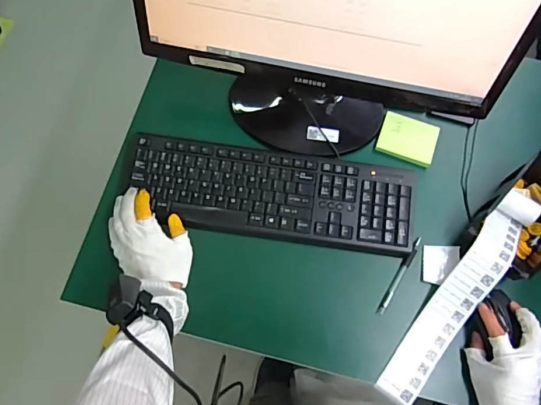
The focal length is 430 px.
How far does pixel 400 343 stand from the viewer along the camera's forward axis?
0.568 m

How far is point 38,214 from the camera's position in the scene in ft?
4.409

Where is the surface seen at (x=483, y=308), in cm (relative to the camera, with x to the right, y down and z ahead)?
(27.7, 13.8, 55.8)

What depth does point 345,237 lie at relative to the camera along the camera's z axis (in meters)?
0.599

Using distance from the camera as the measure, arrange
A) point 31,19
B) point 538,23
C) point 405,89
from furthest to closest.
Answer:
point 31,19, point 405,89, point 538,23

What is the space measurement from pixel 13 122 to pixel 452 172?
161.3 cm

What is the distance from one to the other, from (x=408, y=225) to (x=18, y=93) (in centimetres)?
160.5

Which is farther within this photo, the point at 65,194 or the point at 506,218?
the point at 65,194

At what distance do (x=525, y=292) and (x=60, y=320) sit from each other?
1.285m

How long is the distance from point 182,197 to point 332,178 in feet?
0.716

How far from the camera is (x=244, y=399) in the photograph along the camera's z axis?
109.0 cm

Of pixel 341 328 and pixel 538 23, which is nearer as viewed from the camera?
pixel 538 23

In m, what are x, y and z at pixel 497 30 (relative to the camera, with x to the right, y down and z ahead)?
(0.257, -0.195, 0.478)

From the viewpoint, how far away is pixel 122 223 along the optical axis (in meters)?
0.567

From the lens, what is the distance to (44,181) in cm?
134.7

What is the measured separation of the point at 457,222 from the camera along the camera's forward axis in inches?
24.15

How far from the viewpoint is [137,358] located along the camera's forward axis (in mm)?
410

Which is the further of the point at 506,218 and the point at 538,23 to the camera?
the point at 506,218

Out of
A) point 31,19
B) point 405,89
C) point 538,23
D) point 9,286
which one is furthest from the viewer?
point 31,19

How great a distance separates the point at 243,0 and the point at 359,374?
1.638ft

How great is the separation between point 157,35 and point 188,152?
16.5 centimetres

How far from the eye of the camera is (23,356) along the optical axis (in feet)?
4.248

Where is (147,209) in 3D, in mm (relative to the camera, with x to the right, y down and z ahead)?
(-164, 9, 569)
